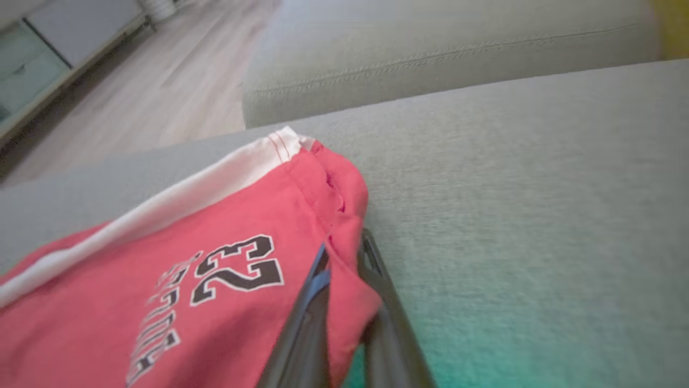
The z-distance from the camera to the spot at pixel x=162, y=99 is 1.301 m.
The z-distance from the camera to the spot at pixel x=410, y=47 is 0.317 m.
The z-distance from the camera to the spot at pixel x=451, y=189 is 0.139 m.
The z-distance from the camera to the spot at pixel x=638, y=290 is 0.092 m.
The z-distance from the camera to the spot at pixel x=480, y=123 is 0.169 m.
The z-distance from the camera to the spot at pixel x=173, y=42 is 1.850 m.
